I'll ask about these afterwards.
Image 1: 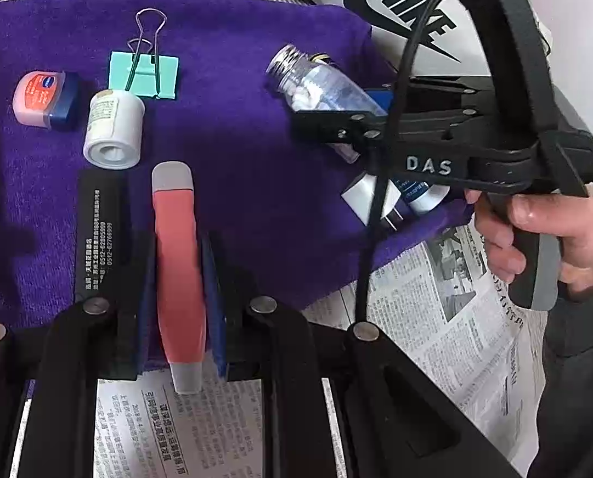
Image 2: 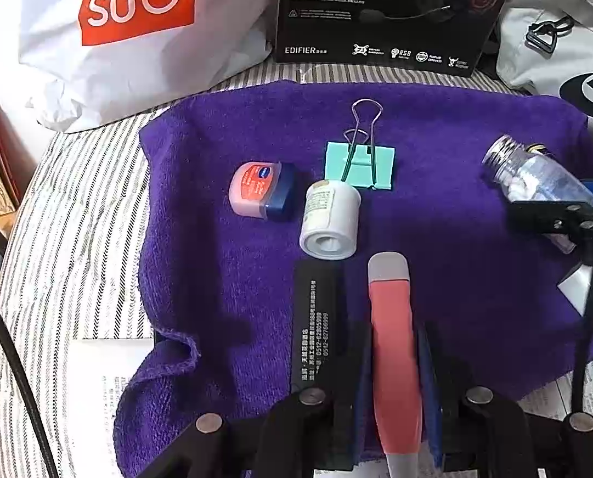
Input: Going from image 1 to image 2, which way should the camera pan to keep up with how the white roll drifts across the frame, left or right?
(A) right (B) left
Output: (A)
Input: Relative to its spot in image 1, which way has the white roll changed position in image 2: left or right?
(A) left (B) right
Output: (B)
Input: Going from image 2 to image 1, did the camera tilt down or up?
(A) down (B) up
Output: (A)
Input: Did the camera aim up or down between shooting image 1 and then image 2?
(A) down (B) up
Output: (B)
